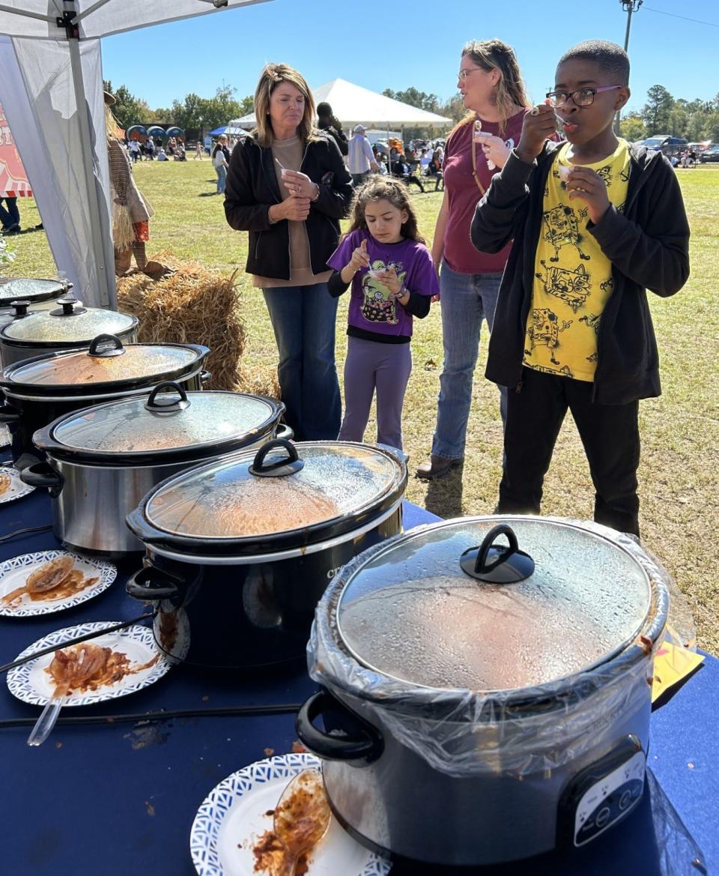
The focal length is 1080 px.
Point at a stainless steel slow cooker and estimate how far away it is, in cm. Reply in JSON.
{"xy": [486, 687], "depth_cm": 99.0}
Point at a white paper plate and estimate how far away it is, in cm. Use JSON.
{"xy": [120, 641], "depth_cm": 142.1}
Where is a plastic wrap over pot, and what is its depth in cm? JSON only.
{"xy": [505, 710], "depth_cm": 96.3}
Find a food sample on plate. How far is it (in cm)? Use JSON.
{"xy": [90, 668], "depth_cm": 136.7}
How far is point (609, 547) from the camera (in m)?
1.17
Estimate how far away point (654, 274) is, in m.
1.82
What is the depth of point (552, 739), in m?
0.99
